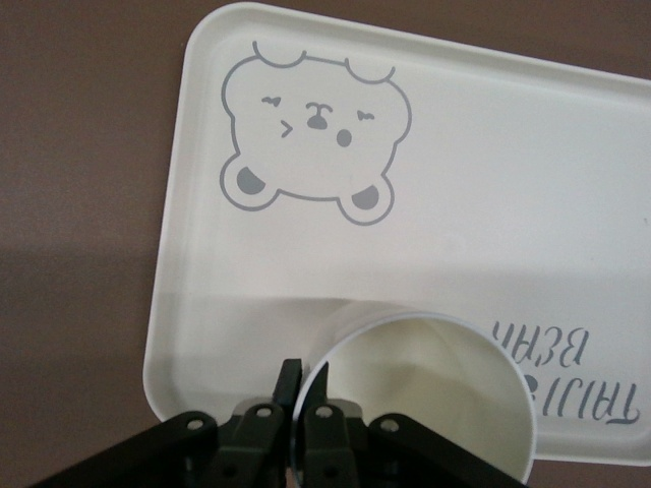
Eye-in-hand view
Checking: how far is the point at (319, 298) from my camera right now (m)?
0.212 m
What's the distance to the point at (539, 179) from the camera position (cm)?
22.9 cm
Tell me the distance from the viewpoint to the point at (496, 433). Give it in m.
0.155 m
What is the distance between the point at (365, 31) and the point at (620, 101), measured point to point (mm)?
161 mm
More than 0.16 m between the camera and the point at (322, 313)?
yes
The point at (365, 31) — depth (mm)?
206 mm
